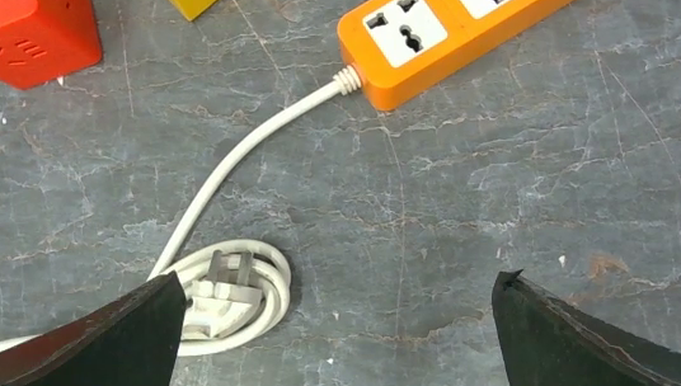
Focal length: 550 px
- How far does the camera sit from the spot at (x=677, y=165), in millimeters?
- About 294 millimeters.
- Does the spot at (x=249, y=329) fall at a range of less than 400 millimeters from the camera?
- Yes.
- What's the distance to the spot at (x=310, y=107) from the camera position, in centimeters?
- The spot at (x=310, y=107) sits about 31.0 centimeters away.
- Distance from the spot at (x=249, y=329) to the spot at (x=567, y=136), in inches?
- It comes to 7.8 inches.
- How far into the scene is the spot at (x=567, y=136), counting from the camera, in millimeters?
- Depth: 302 millimeters.
